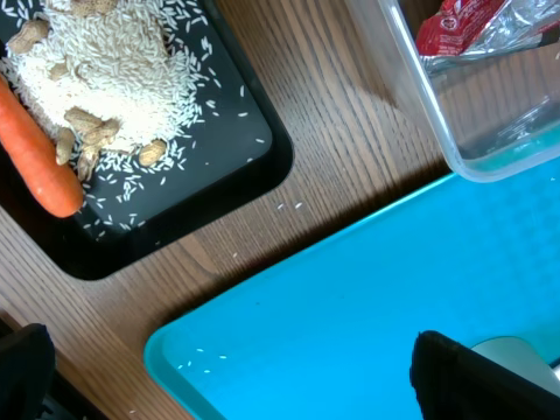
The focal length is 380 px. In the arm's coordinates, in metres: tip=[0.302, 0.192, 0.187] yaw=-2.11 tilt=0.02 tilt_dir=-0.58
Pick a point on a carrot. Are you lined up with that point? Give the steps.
Carrot: at (49, 179)
Going straight down, the gripper lands at: (232, 142)
Gap right in the image ≈ -0.122 m
Gap up in the image ≈ -0.020 m
Image right, in the arm's axes = (cos(yaw), sin(yaw)) = (cos(-2.11), sin(-2.11)) = (-0.513, -0.858)
Image up, in the arm's axes = (-sin(yaw), cos(yaw)) = (0.858, -0.513)
Move = gap right * image right + gap up * image up = -0.122 * (-0.513, -0.858) + (-0.020) * (0.858, -0.513) = (0.045, 0.115) m
Target = tip + move = (0.302, 0.192) + (0.045, 0.115) = (0.347, 0.307) m
Distance to move = sqrt(0.045^2 + 0.115^2) = 0.123 m
Lined up (within 0.02 m)? 0.123 >= 0.02, so no
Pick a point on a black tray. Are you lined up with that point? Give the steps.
Black tray: at (236, 167)
Going straight down, the gripper lands at: (232, 142)
Gap right in the image ≈ 0.003 m
Gap up in the image ≈ -0.019 m
Image right, in the arm's axes = (cos(yaw), sin(yaw)) = (cos(-2.11), sin(-2.11)) = (-0.513, -0.858)
Image up, in the arm's axes = (-sin(yaw), cos(yaw)) = (0.858, -0.513)
Move = gap right * image right + gap up * image up = 0.003 * (-0.513, -0.858) + (-0.019) * (0.858, -0.513) = (-0.018, 0.007) m
Target = tip + move = (0.302, 0.192) + (-0.018, 0.007) = (0.284, 0.199) m
Distance to move = sqrt((-0.018)^2 + 0.007^2) = 0.019 m
Lined up (within 0.02 m)? 0.019 < 0.02, so yes
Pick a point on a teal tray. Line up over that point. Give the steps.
Teal tray: at (471, 263)
Going straight down, the gripper lands at: (232, 142)
Gap right in the image ≈ 0.200 m
Gap up in the image ≈ -0.098 m
Image right, in the arm's axes = (cos(yaw), sin(yaw)) = (cos(-2.11), sin(-2.11)) = (-0.513, -0.858)
Image up, in the arm's axes = (-sin(yaw), cos(yaw)) = (0.858, -0.513)
Move = gap right * image right + gap up * image up = 0.200 * (-0.513, -0.858) + (-0.098) * (0.858, -0.513) = (-0.187, -0.121) m
Target = tip + move = (0.302, 0.192) + (-0.187, -0.121) = (0.115, 0.071) m
Distance to move = sqrt((-0.187)^2 + (-0.121)^2) = 0.223 m
Lined up before moving (within 0.02 m)? 0.223 >= 0.02, so no
